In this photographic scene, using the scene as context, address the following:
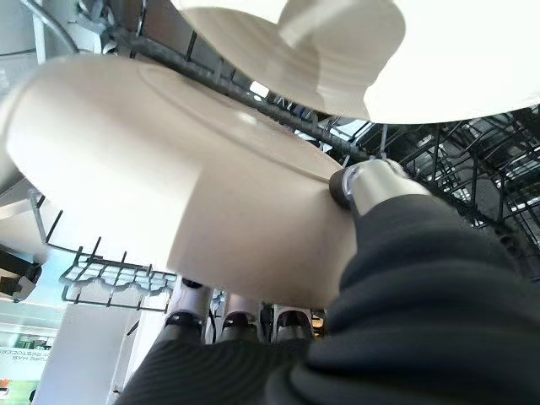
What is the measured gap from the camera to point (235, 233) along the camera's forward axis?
8.8 cm

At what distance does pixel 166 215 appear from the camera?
0.272 feet

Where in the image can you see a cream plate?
(169, 169)

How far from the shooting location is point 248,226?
8.9cm

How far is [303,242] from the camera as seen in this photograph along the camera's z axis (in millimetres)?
93
